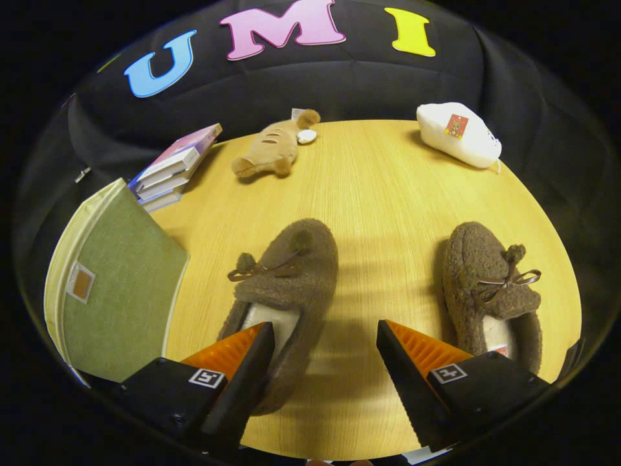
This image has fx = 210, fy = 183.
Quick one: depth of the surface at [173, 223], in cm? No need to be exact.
~37 centimeters
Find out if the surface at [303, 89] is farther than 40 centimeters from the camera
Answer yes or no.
yes
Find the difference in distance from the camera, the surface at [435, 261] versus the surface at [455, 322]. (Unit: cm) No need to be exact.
~7 centimeters
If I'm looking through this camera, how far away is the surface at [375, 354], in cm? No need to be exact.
~16 centimeters
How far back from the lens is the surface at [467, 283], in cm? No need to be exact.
~14 centimeters
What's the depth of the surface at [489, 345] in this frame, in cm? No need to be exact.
~10 centimeters
